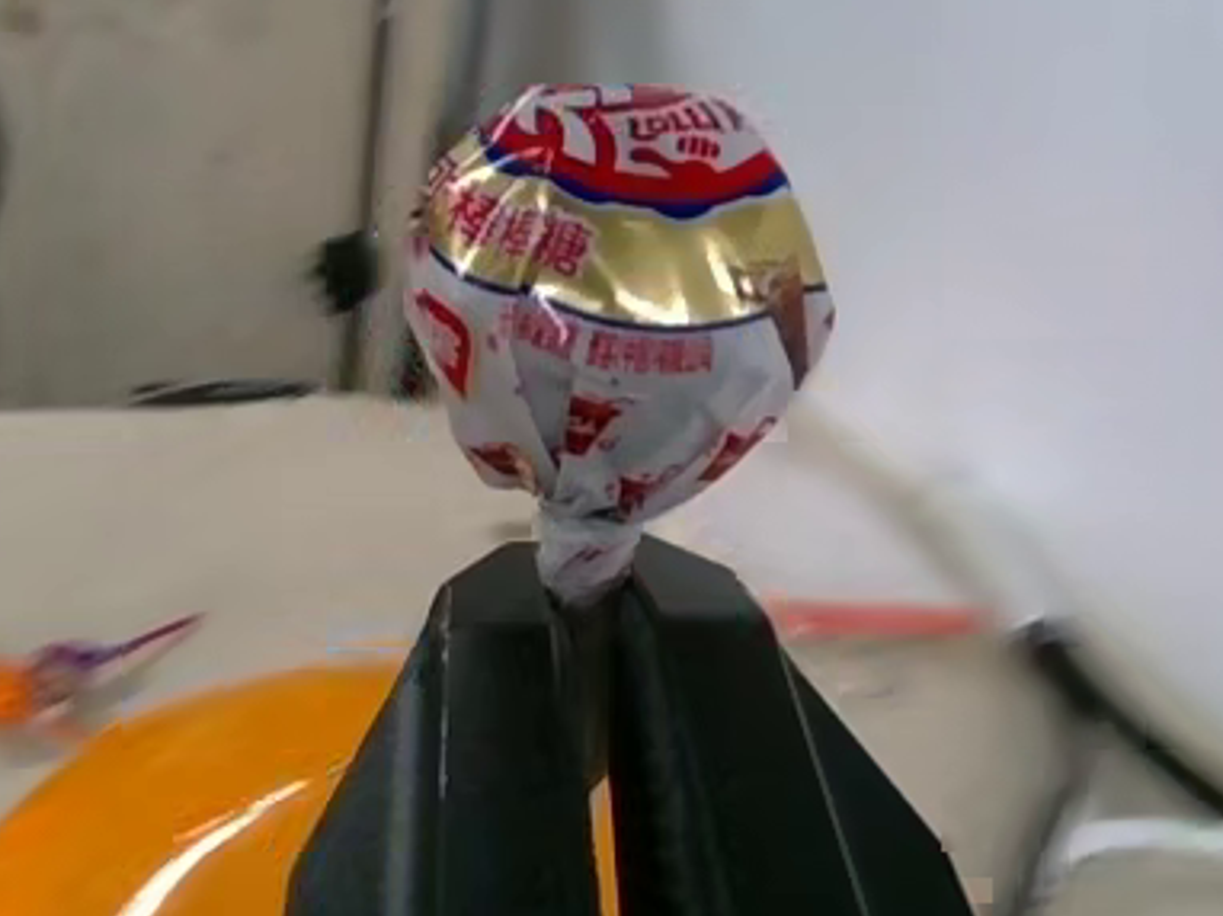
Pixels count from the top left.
The lollipop located at (x=619, y=299) — how wide is it in reality? A gripper closing on the lollipop located at (x=619, y=299) needs an opening of about 27 mm.
Distance of the lollipop located at (x=619, y=299) from the lens? The range from the camera to the lollipop located at (x=619, y=299) is 78 mm.
